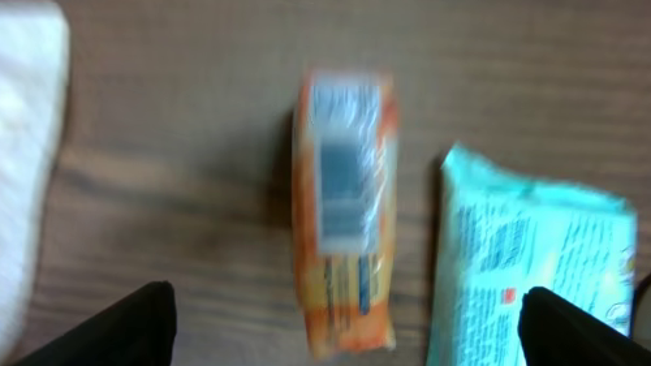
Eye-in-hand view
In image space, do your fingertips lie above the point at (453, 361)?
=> Yes.
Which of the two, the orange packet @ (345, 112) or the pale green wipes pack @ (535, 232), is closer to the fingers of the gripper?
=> It's the orange packet that's closer.
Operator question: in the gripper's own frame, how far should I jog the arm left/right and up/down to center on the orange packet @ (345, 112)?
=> Shift 0.2 cm left and 3.5 cm up.
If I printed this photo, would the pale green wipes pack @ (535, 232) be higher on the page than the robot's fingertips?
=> Yes.
